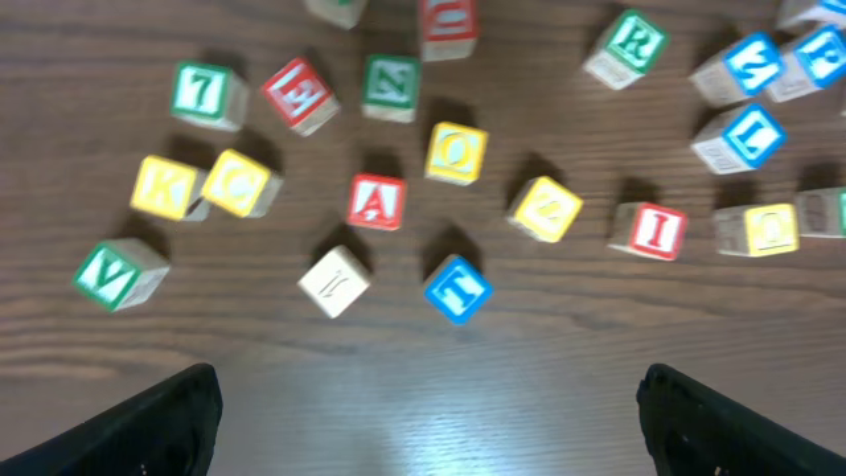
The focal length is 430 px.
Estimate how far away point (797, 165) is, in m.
0.291
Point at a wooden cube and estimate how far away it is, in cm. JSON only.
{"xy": [209, 99], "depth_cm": 24.2}
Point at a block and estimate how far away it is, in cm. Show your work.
Pixel: (122, 271)
Edge pixels: (98, 304), (143, 243)
Size in pixels = sqrt((143 - 98)^2 + (304 - 243)^2) = 76 px
Actual size: about 4.2 cm
Depth = focal length * actual size / size in pixels = 430 * 4.2 / 76 = 23.8 cm
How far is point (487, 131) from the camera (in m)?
0.280
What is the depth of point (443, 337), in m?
0.284
